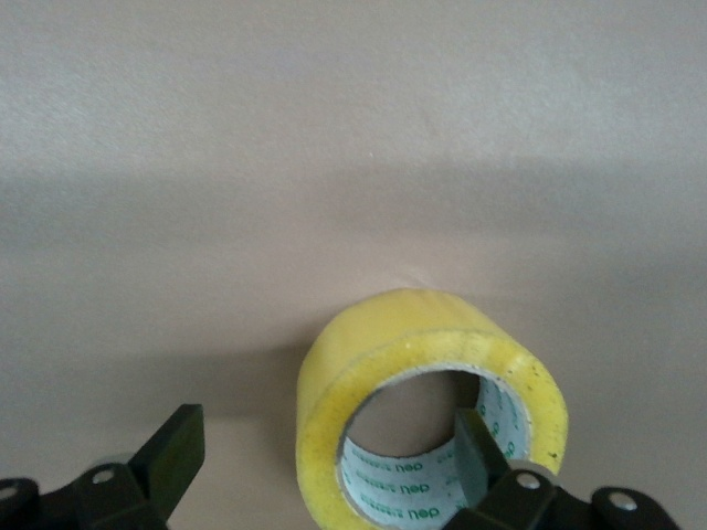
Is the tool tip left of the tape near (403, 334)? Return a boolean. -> True
